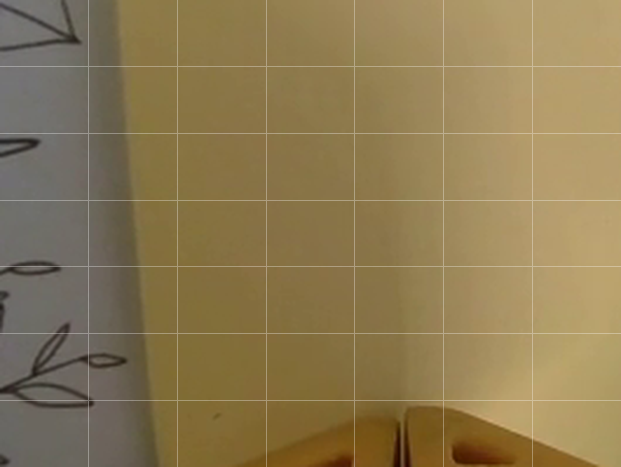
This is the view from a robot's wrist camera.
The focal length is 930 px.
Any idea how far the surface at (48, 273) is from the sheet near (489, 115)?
I'd say 1.6 inches.
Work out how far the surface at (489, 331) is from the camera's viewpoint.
I'd say 3.8 inches.
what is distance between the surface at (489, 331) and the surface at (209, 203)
About 1.5 inches apart.
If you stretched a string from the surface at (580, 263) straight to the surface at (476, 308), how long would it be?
0.6 inches or so.
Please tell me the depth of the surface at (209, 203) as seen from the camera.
It's roughly 2.9 inches from the lens.
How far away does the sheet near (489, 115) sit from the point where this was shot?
I'd say 3.3 inches.
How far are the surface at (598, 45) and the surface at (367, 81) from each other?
They're about 1.1 inches apart.
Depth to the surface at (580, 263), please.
4.0 inches, roughly.
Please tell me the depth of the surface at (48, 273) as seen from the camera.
It's about 2.7 inches away.
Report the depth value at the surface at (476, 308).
Depth: 3.7 inches.
